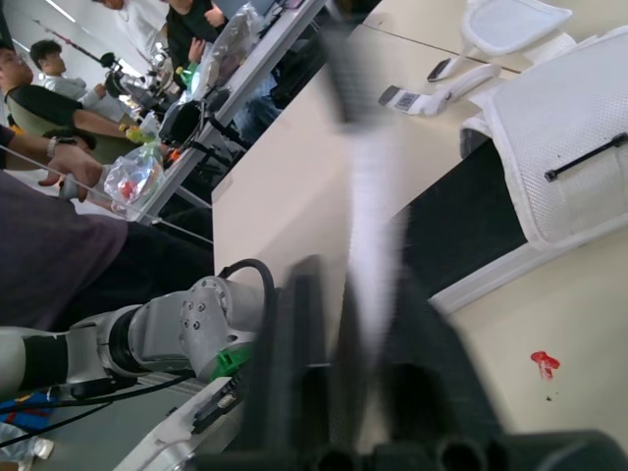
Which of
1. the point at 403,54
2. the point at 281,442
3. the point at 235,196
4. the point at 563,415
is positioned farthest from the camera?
the point at 235,196

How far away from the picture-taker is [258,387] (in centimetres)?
7.1

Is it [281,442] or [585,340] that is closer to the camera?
[281,442]

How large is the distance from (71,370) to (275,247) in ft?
0.797

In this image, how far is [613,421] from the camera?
0.162 meters

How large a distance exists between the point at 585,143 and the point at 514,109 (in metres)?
0.042

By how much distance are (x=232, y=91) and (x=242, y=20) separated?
26.3 cm

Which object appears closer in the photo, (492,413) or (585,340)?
(492,413)

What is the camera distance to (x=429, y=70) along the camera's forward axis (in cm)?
43.8

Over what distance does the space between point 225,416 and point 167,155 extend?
1.374 metres

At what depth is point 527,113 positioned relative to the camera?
0.204 meters

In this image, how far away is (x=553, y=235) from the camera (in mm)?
186

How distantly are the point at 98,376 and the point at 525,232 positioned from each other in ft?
1.134

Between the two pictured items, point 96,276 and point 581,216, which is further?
point 96,276

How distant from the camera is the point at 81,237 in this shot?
0.812 metres

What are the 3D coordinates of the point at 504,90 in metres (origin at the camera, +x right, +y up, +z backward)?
(0.112, 0.088, -0.223)

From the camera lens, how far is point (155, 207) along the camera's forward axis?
1304 millimetres

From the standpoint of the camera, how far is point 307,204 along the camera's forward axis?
0.475 m

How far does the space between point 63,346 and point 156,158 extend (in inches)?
45.89

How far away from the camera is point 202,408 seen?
0.559 ft

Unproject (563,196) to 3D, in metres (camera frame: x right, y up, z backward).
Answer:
(0.118, 0.021, -0.179)

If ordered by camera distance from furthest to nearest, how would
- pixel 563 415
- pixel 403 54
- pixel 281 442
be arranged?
pixel 403 54 > pixel 563 415 > pixel 281 442

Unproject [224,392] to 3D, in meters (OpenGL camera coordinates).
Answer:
(-0.042, -0.070, -0.177)
